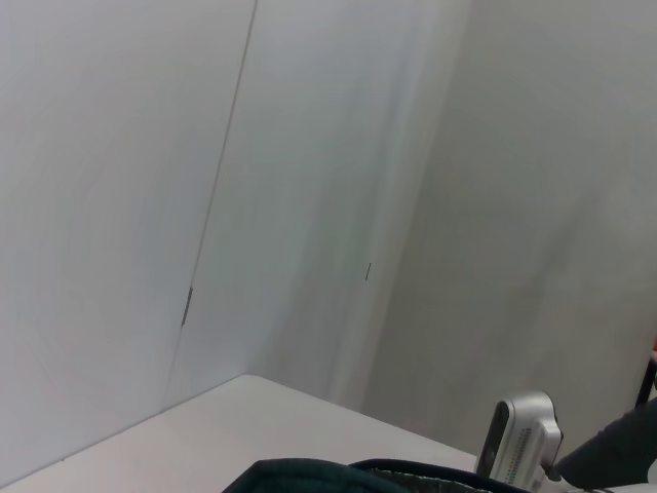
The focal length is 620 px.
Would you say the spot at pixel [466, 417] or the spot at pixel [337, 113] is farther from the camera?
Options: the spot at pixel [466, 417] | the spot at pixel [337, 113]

the spot at pixel [466, 417]

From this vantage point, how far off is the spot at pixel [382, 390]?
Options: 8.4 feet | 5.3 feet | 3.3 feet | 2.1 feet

5.3 feet

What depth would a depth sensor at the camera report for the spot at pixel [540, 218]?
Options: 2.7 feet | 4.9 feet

4.9 feet

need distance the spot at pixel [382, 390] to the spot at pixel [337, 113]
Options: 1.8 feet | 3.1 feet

3.1 feet

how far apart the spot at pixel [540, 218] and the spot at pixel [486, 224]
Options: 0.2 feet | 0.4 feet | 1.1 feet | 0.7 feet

0.4 feet

